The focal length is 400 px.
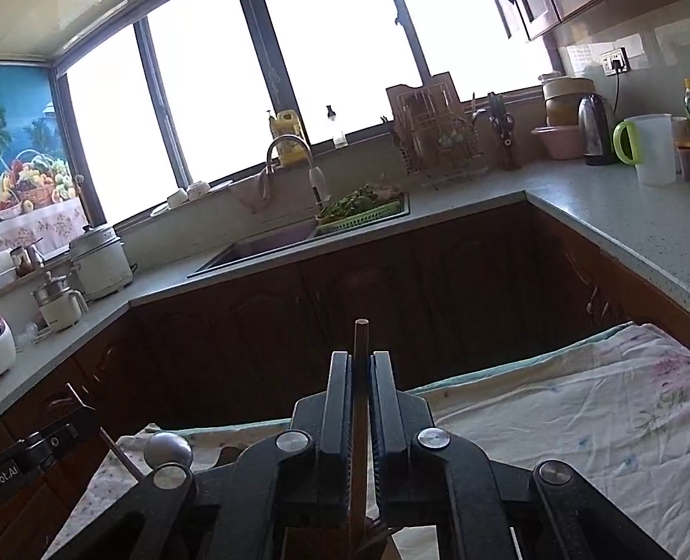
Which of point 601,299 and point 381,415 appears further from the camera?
point 601,299

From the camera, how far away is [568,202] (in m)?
0.80

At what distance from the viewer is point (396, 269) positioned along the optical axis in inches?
46.09

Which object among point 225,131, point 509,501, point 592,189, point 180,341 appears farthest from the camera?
point 225,131

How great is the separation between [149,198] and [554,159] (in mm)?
2025

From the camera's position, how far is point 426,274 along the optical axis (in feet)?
3.82

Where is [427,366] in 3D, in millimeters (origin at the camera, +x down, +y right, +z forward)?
(290, 271, 1280)

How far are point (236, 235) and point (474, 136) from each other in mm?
1125

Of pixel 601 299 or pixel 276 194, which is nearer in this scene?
pixel 601 299

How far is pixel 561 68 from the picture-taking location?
1461 mm

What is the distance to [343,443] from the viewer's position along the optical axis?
84 millimetres

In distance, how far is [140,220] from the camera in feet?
6.22

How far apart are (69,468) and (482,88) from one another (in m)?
2.16

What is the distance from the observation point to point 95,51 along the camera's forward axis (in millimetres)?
1727

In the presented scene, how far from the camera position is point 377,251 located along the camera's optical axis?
115.8cm

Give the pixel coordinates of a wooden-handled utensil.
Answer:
[360,334]

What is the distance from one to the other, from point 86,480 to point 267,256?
0.95 metres

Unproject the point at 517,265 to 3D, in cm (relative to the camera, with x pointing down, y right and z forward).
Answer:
(-4.0, 51.3, 110.6)
